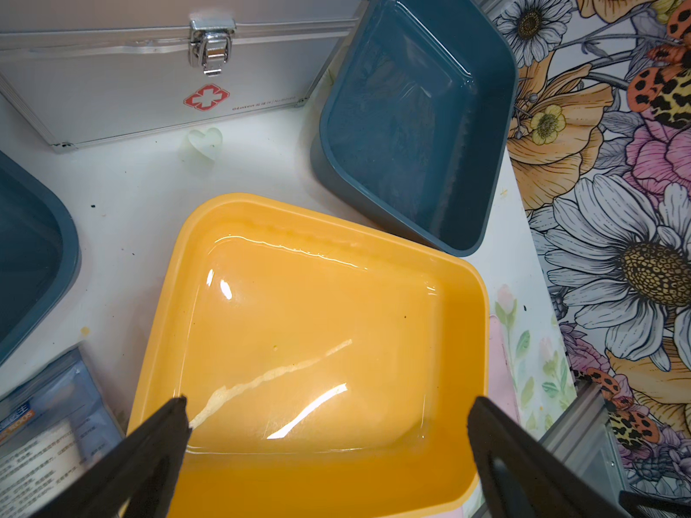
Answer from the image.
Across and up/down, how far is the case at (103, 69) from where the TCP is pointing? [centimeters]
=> Move 14.7 cm to the left and 10.1 cm up to align with the case at (103, 69).
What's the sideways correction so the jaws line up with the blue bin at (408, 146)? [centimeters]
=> For the blue bin at (408, 146): 11.3 cm to the right.
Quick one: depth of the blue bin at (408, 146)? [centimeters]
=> Maybe 43.1 cm.
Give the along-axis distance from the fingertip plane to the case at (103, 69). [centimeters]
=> Still 15.4 cm.
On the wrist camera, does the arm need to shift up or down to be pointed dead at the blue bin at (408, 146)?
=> Up, toward the blue bin at (408, 146).
